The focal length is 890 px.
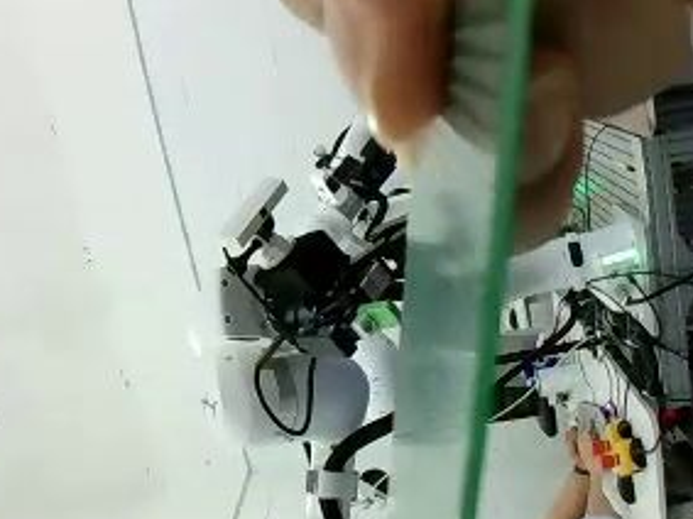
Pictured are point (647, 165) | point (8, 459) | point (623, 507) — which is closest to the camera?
point (647, 165)

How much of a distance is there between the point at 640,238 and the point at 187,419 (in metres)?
3.69

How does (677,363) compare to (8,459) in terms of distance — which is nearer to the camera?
(677,363)

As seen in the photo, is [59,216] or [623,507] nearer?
[623,507]

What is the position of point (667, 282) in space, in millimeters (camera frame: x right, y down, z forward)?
(656, 38, 1731)

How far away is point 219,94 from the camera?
4351 millimetres

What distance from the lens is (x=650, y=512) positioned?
195.4cm

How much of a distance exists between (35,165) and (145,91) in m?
0.71

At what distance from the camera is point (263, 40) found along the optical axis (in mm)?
4249

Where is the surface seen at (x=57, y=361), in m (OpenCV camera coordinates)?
(-1.635, 0.549, 4.789)

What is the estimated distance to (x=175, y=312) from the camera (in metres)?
4.78

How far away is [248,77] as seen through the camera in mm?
4314

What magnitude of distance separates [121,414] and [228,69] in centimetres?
206.2

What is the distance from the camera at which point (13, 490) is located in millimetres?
4994

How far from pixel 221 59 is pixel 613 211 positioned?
109.39 inches

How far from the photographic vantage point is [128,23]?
4284 mm

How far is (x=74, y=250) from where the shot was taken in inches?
182.06
